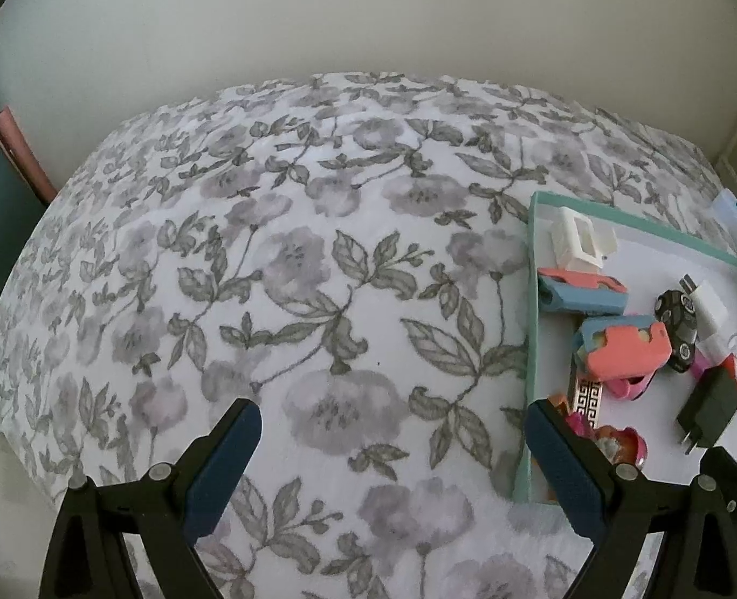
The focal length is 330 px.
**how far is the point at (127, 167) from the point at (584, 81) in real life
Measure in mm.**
768

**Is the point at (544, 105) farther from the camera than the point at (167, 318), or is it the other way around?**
point at (544, 105)

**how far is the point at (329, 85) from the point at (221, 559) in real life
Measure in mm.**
573

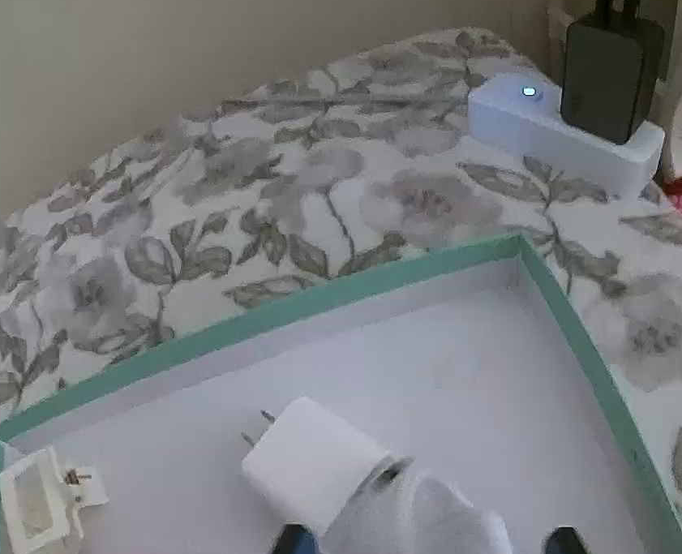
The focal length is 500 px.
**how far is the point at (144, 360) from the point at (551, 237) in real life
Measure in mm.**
205

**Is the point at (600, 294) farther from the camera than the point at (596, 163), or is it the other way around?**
point at (596, 163)

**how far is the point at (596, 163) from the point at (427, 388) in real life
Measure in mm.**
163

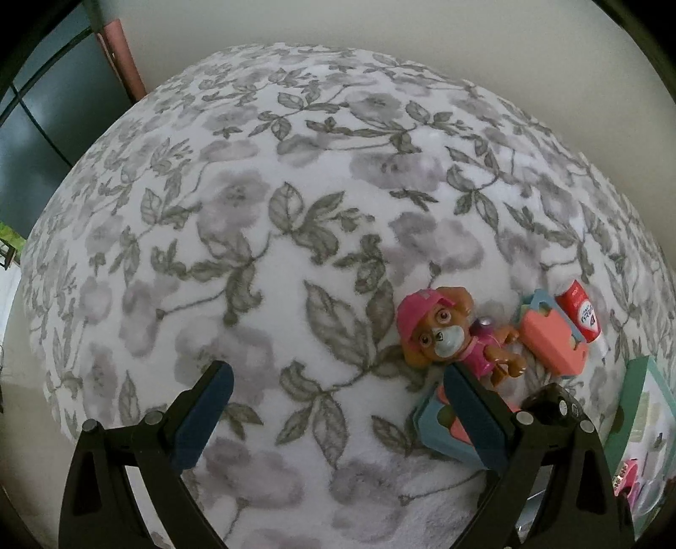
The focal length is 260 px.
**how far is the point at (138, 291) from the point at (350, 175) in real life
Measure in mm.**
194

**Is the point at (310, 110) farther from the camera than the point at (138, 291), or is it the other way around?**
point at (310, 110)

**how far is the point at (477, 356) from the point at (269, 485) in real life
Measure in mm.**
140

